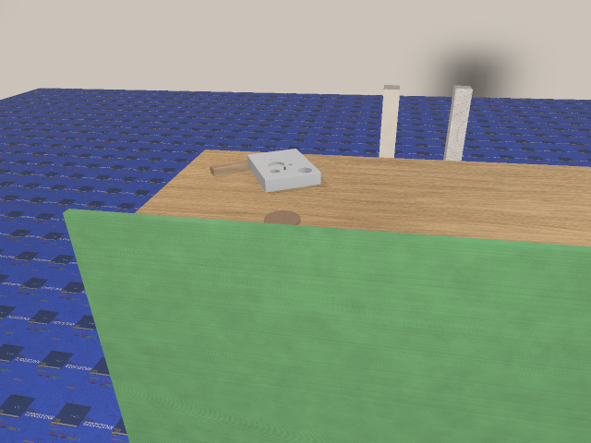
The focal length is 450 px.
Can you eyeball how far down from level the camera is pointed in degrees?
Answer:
28°
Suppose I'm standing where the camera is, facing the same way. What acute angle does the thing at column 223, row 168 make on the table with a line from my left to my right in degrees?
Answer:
29°
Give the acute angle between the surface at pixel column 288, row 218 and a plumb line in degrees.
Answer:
90°
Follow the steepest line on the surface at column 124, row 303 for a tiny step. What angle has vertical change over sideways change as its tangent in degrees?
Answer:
90°
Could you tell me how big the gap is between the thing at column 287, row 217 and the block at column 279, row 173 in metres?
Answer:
0.128 metres
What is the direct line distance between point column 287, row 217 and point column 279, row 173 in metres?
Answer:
0.211 metres
